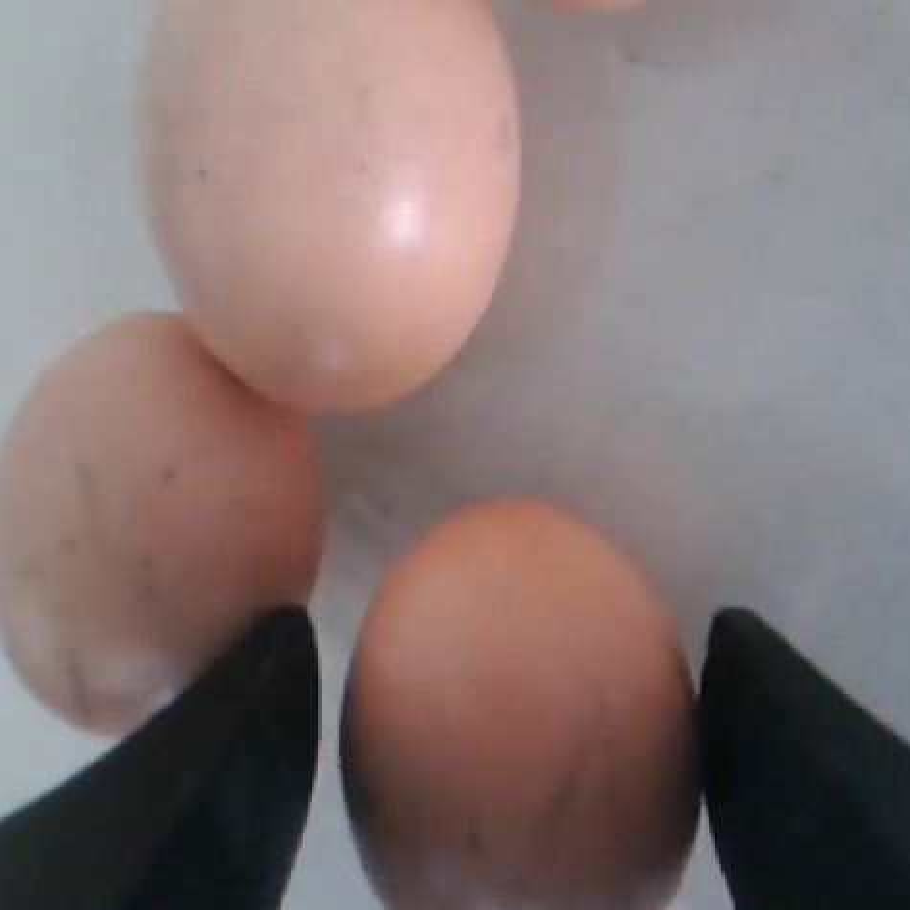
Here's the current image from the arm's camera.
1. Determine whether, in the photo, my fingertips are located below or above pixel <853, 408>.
below
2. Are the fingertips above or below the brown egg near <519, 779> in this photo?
above
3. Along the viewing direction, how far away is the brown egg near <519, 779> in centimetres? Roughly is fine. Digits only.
9
